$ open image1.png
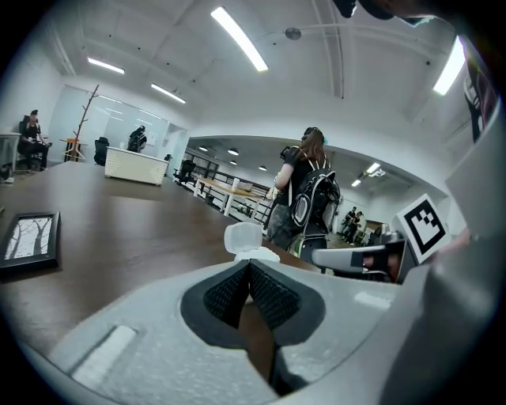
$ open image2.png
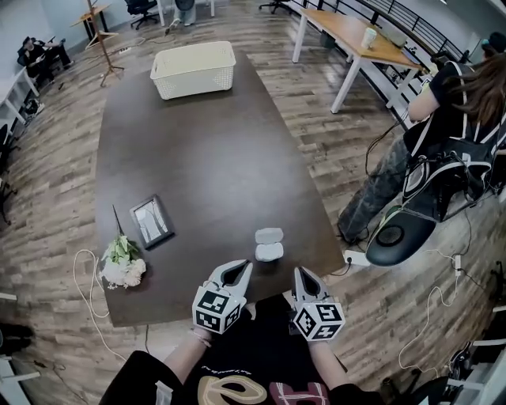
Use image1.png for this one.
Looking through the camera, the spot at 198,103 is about 3.8 m away.
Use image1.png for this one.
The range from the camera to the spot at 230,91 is 3.0 m.
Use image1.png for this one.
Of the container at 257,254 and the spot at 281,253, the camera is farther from the spot at 281,253.
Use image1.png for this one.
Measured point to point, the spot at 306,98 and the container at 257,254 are 3.3 m apart.
